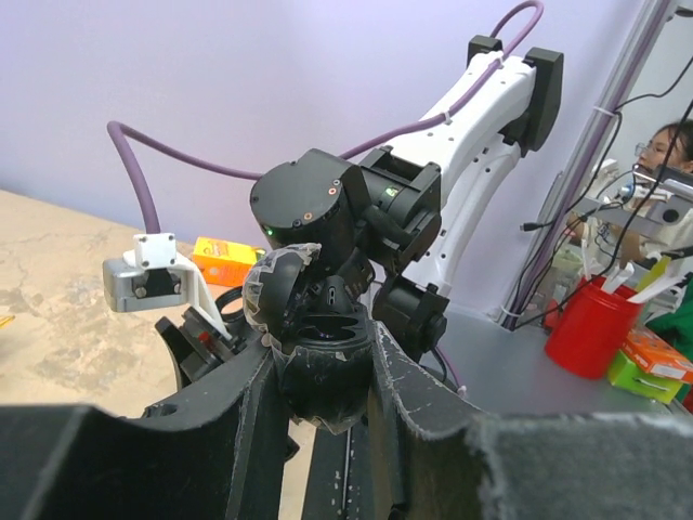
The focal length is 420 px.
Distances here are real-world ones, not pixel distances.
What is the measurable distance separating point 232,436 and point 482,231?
2.538 feet

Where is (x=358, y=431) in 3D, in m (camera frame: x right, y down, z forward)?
(0.006, 0.189, 0.472)

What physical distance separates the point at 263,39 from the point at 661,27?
611 mm

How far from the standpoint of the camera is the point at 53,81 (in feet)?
2.394

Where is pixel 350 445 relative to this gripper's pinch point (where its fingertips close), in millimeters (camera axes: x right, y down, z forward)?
(5, 171, 303)

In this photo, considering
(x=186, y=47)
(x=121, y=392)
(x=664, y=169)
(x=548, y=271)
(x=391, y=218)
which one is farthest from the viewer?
(x=548, y=271)

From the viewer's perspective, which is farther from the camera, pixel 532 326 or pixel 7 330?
pixel 532 326

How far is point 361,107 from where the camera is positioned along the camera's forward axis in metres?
0.715

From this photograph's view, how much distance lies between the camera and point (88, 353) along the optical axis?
1.506 ft

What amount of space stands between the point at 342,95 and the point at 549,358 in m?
0.586

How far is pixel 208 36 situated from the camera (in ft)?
2.257

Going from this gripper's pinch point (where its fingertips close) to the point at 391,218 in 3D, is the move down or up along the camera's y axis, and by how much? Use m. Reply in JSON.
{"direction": "up", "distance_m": 0.058}

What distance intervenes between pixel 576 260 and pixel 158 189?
2.645ft

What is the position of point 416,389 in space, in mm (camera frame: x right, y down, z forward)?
(13, 26, 87)

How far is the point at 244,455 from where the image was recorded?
7.1 cm

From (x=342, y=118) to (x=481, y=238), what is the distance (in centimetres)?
33.6

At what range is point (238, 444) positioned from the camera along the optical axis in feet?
0.223

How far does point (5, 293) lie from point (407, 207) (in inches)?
20.08

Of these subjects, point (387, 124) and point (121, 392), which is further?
point (387, 124)

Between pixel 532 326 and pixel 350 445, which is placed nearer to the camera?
pixel 350 445

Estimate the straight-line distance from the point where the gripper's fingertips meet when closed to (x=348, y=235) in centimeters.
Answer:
12.9

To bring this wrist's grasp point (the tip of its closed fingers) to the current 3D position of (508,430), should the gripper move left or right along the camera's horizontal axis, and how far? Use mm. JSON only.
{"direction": "right", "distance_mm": 20}

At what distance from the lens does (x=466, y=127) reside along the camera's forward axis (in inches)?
14.33

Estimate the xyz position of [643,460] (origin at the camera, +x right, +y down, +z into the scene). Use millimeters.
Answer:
(22, 15, 32)

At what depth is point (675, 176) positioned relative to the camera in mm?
548

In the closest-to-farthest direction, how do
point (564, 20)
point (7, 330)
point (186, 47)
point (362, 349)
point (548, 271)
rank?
point (362, 349) < point (7, 330) < point (564, 20) < point (186, 47) < point (548, 271)

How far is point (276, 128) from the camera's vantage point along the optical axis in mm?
736
